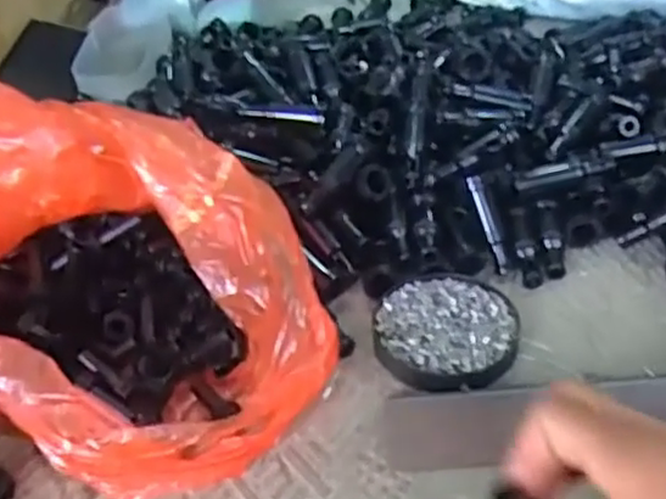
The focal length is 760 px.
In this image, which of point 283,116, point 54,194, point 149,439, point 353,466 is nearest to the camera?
point 149,439

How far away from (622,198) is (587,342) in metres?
0.10

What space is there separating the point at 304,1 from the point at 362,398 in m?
0.63

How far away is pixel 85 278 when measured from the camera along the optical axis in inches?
18.60

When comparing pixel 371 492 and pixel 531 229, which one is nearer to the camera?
pixel 371 492

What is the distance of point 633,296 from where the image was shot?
479mm

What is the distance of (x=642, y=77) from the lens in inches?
22.52

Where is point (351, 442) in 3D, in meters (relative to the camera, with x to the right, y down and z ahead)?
(0.010, 0.103, 0.404)

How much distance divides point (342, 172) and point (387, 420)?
0.18 meters

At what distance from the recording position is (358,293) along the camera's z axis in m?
0.49

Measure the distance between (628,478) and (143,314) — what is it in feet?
0.99

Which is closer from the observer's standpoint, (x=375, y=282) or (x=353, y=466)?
(x=353, y=466)

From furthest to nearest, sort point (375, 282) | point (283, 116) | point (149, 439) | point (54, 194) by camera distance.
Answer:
point (283, 116), point (375, 282), point (54, 194), point (149, 439)

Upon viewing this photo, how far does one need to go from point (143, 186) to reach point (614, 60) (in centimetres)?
37.7

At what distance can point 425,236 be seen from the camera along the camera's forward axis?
488 millimetres

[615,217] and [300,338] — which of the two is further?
[615,217]

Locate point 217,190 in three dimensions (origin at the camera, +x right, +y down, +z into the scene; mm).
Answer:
(-67, -34, 439)

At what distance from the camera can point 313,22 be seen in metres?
0.83

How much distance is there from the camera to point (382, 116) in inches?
22.03

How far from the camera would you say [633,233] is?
508 mm

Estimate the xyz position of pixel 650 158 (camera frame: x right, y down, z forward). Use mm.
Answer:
(221, -63, 531)

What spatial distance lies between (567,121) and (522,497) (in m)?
0.34

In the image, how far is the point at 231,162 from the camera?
1.462ft
